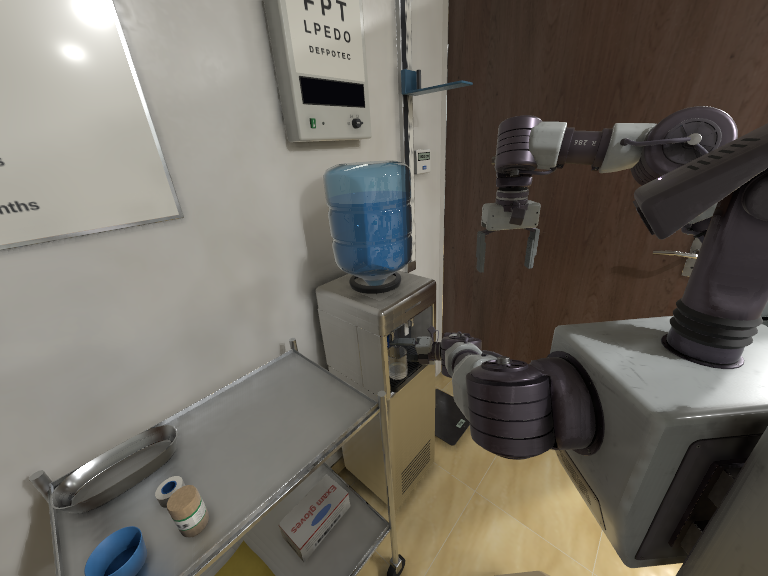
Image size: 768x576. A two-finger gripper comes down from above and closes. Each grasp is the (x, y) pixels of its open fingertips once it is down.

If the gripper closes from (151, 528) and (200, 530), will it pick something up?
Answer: No

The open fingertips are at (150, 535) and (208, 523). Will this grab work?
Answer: No

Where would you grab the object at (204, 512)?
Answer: [[166, 526], [207, 494]]

